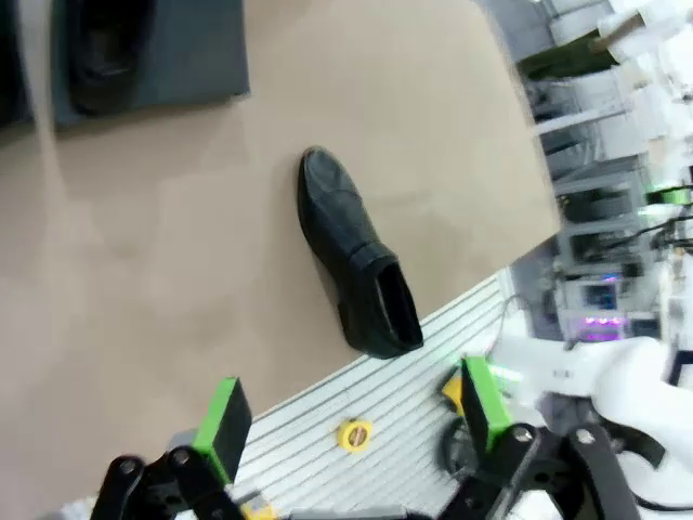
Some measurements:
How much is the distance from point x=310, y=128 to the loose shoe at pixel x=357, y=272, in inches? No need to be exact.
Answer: 8 inches
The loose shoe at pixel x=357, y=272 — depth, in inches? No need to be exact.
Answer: 17 inches
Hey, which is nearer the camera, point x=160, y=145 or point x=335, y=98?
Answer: point x=160, y=145
